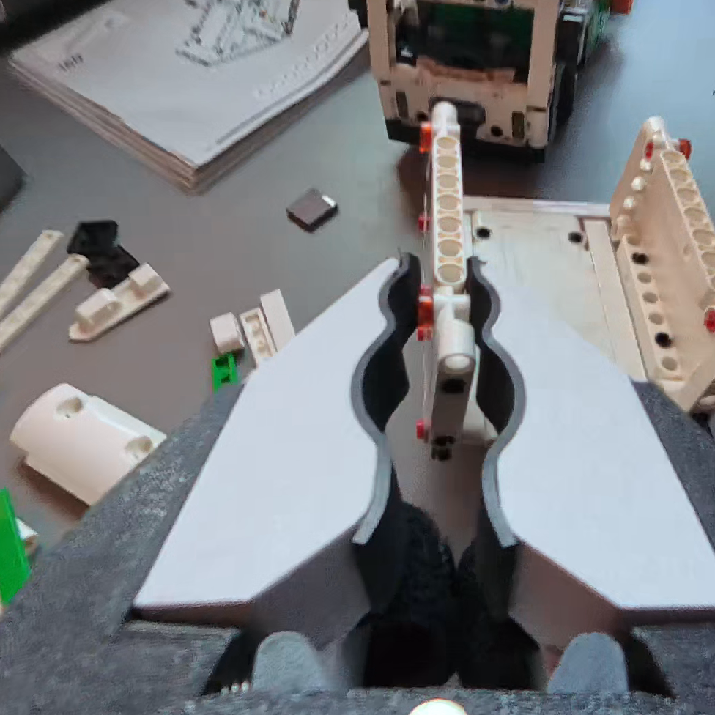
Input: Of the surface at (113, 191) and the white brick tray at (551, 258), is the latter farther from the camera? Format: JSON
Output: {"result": false}
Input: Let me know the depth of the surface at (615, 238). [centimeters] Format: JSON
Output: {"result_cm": 17.2}
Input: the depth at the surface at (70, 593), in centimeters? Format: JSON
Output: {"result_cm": 7.2}
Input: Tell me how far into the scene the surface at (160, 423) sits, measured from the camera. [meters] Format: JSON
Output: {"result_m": 0.214}
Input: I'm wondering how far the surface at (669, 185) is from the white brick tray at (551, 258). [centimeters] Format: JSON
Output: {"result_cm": 4.0}
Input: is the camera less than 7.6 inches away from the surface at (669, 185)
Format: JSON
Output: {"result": true}
